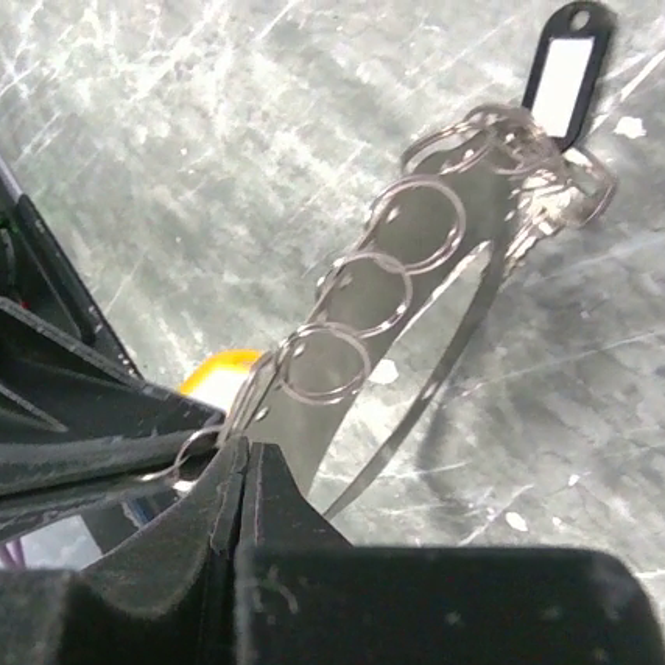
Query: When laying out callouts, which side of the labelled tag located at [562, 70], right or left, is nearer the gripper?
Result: left
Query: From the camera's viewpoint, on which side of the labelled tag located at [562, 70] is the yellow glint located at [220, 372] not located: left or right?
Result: right
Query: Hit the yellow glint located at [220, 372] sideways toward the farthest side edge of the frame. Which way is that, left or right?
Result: right
